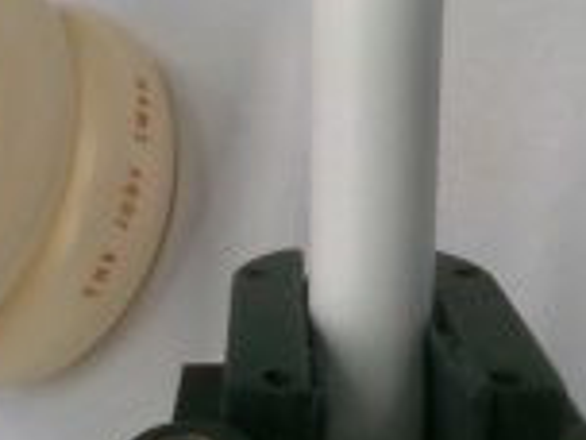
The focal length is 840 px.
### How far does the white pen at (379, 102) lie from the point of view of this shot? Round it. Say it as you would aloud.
eight centimetres

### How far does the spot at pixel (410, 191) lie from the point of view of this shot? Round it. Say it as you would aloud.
eight centimetres

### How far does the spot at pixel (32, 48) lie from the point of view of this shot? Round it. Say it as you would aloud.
seventeen centimetres

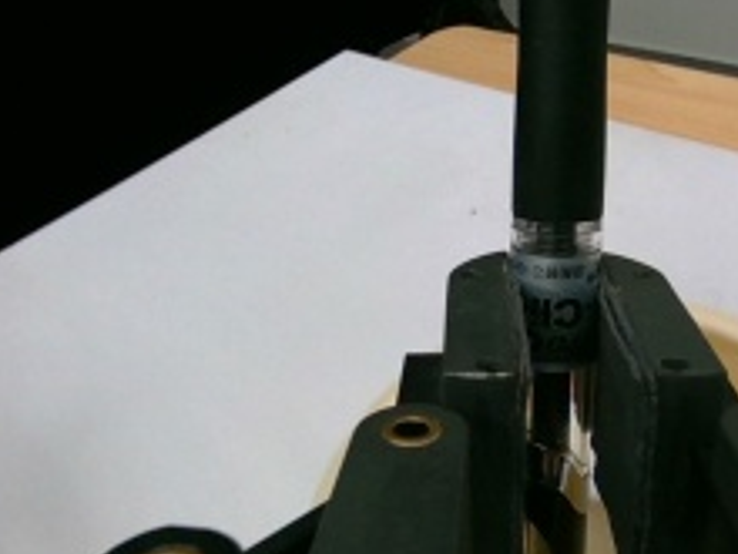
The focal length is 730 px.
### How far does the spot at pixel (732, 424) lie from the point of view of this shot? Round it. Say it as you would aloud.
seven centimetres

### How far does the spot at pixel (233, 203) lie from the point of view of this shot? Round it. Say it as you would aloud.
forty-one centimetres

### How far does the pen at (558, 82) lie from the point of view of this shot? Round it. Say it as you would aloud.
nine centimetres

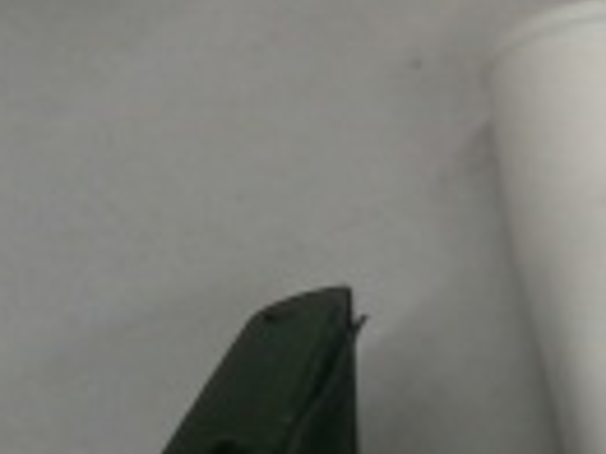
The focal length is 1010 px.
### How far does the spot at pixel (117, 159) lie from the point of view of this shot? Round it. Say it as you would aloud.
thirteen centimetres

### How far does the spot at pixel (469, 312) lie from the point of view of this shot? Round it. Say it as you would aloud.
twelve centimetres

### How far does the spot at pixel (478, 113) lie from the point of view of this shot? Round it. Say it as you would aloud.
thirteen centimetres

